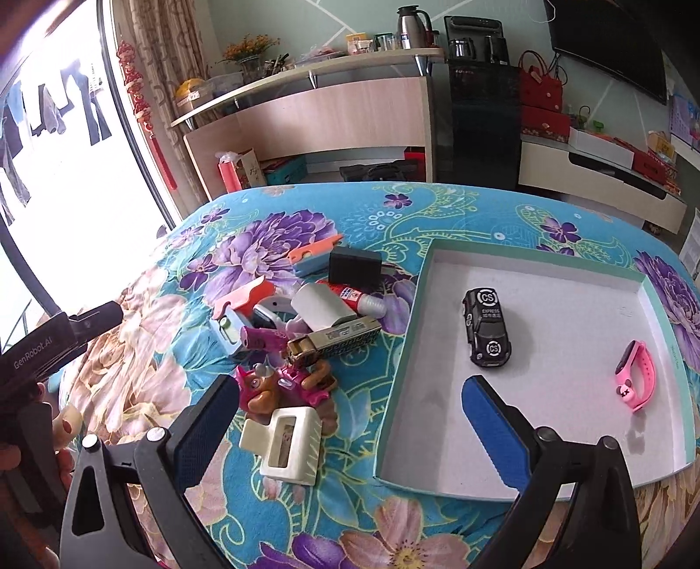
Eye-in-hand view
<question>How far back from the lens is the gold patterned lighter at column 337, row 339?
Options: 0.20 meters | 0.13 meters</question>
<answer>0.20 meters</answer>
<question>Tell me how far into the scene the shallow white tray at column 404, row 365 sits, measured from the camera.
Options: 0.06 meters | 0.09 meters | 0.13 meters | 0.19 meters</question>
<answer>0.19 meters</answer>
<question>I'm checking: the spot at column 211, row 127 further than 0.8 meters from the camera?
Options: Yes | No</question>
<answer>Yes</answer>
